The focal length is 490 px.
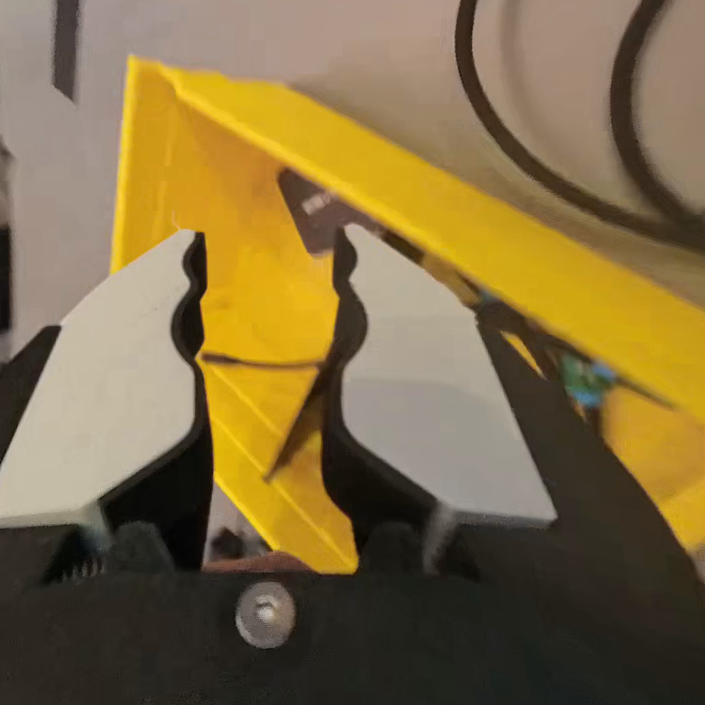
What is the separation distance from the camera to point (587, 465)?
7.7 cm

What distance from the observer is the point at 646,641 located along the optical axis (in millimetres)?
62

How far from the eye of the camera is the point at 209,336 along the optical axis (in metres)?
0.37

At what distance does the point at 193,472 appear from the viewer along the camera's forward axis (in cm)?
7.3

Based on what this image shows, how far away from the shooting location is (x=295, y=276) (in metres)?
0.34

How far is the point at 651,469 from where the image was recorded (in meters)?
0.26

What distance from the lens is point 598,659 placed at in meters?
0.06

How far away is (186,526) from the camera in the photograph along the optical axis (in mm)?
233

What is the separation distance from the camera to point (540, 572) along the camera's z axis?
0.214ft
